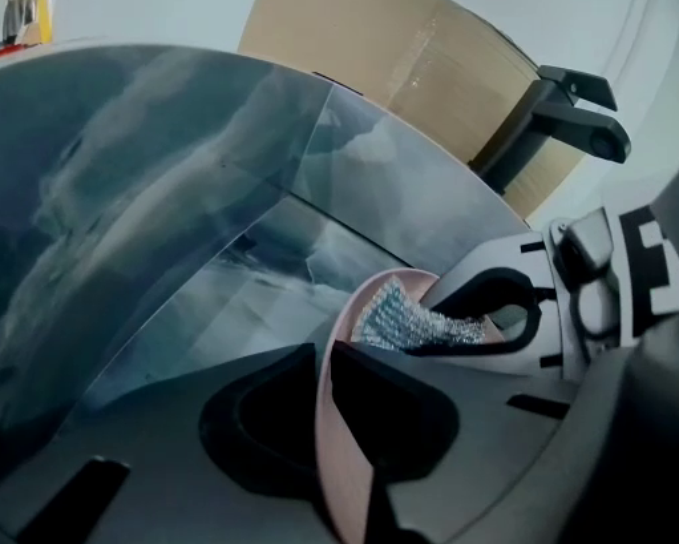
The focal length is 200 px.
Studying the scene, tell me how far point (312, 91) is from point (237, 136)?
81mm

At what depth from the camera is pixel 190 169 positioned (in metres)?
0.059

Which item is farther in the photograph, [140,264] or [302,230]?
[302,230]

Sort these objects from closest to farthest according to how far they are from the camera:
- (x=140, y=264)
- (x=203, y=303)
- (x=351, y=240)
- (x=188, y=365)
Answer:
(x=140, y=264), (x=188, y=365), (x=203, y=303), (x=351, y=240)

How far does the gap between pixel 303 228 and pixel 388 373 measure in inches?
6.16

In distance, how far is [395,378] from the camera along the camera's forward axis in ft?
0.224

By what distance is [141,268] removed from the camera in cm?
6.0

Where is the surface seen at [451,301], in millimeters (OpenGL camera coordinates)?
(74, -20, -127)

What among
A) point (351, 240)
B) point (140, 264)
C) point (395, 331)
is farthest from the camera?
point (351, 240)

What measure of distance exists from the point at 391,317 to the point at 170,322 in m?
0.130

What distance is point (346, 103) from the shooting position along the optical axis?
0.139 m

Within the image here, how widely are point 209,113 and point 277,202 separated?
0.147 metres

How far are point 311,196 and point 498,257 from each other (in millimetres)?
183

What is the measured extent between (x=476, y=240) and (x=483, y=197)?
0.049 meters

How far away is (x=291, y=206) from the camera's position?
0.206 m

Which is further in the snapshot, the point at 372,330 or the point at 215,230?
the point at 372,330

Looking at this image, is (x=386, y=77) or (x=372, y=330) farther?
(x=386, y=77)

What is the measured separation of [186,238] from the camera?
0.269 ft

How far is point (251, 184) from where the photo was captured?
0.384 ft

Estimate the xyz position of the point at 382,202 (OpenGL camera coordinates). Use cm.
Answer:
(4.5, 7.1, -19.8)

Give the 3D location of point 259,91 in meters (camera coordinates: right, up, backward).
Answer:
(-0.034, 0.080, -0.064)

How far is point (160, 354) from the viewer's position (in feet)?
0.253

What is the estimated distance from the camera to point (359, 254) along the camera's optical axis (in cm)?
21.4
